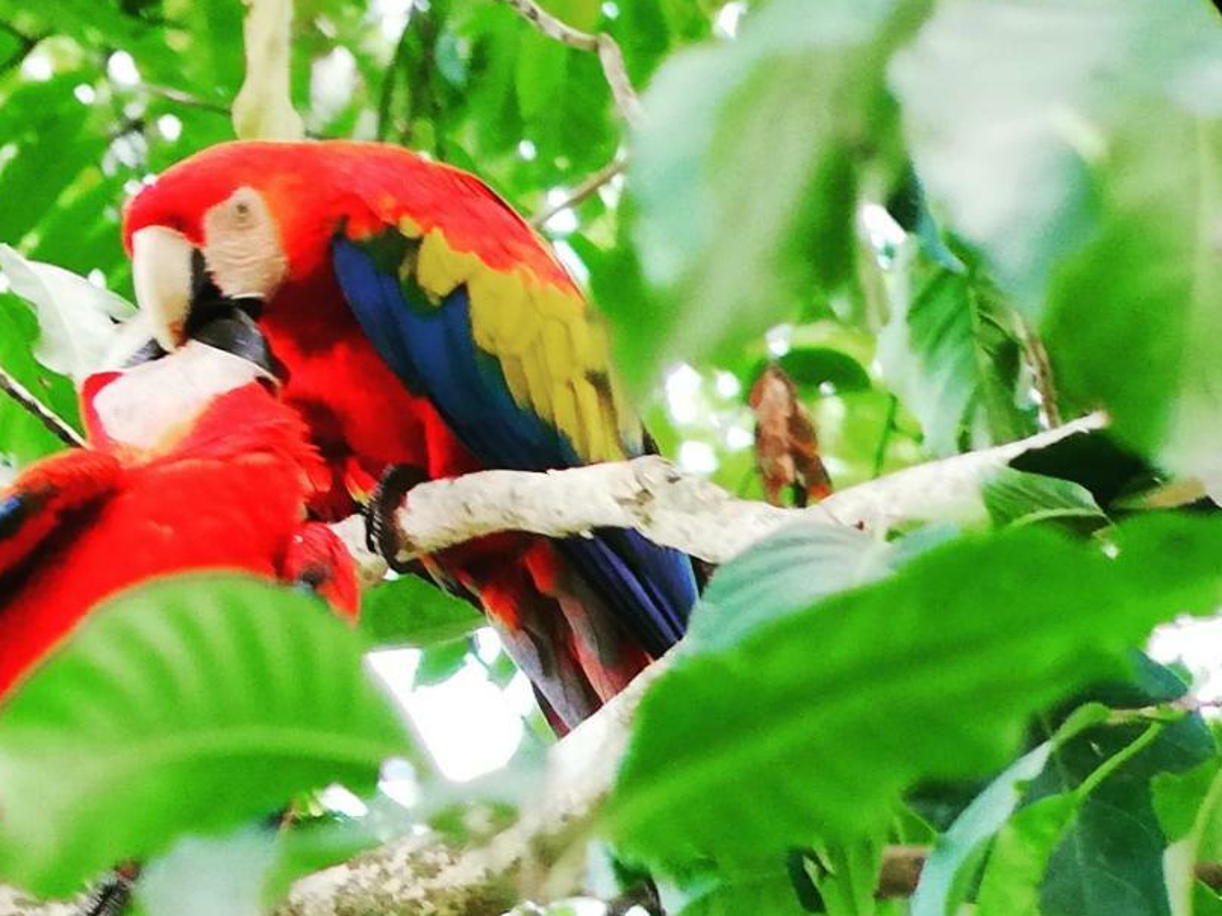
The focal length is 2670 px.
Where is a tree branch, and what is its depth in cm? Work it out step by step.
Position in the image: (692, 501)
Opposite edges: (338, 526), (1100, 426)
Size in pixels = sqrt((1100 - 338)**2 + (526 - 426)**2) = 769 px
True size ~ 41.9 cm
Depth = focal length * true size / size in pixels = 2670 * 41.9 / 769 = 145.5 cm
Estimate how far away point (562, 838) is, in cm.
113.0
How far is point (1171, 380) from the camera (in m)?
1.100
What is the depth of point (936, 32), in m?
1.075
